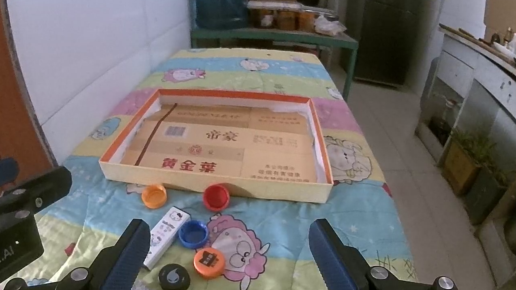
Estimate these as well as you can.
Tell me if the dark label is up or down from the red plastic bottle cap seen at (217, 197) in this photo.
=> down
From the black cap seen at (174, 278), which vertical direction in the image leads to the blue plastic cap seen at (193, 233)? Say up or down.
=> up
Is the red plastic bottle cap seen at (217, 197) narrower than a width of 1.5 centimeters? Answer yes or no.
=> no
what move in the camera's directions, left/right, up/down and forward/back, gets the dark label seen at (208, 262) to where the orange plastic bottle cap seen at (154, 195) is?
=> left: 7.4 centimeters / up: 5.1 centimeters / forward: 7.5 centimeters
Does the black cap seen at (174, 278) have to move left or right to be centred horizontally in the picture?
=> right
